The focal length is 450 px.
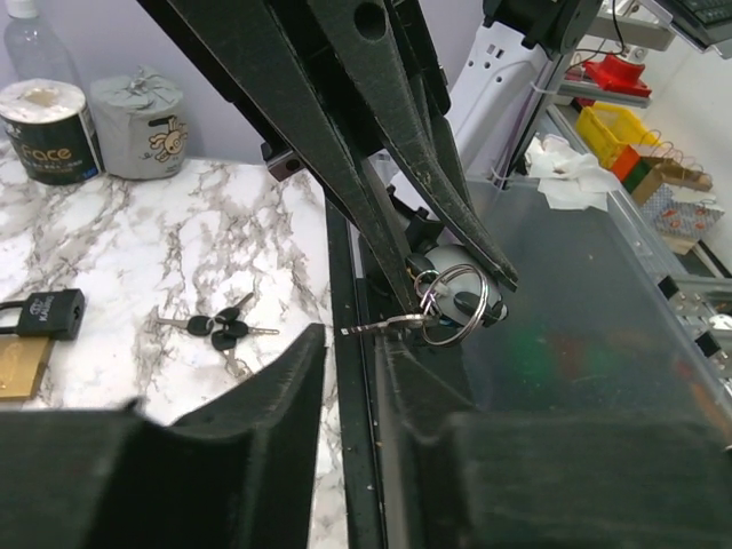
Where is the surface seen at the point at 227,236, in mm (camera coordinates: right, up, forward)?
(-196, 60, 616)

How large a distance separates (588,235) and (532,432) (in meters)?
0.850

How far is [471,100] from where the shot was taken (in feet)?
1.458

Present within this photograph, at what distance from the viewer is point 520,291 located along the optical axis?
66.1cm

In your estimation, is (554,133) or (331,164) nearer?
(331,164)

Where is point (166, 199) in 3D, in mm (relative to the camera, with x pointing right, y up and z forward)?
(-291, 115, 640)

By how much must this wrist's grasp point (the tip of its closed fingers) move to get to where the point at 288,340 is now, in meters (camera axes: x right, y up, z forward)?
(-0.088, -0.052, 0.377)

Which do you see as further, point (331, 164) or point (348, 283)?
point (348, 283)

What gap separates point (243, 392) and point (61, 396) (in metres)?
0.448

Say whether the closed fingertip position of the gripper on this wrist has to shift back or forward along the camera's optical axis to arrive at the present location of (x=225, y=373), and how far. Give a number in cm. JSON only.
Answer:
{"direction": "forward", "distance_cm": 33.4}

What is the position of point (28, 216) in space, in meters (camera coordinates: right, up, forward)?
(-0.439, 0.081, 0.570)

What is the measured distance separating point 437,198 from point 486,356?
48.0 centimetres

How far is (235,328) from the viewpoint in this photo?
0.514 meters

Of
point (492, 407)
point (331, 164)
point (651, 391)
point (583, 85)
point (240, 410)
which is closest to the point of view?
point (240, 410)

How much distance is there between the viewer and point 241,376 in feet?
1.588

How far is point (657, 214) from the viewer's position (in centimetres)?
214.3

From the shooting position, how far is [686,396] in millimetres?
592

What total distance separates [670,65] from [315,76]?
305.3cm

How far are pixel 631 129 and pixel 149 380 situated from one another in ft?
9.319

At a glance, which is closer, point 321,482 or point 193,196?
point 321,482

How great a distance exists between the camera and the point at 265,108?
4.85 inches

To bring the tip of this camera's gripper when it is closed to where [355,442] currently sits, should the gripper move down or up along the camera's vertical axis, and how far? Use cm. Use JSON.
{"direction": "down", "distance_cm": 14.9}

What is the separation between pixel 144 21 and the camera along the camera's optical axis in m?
0.607

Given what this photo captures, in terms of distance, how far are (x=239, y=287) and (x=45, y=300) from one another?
0.203 meters

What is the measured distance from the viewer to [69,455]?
3.2 cm

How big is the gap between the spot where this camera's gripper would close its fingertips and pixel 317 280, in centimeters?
45.2

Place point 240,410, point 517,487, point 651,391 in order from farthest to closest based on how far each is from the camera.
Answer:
point 651,391 > point 240,410 > point 517,487
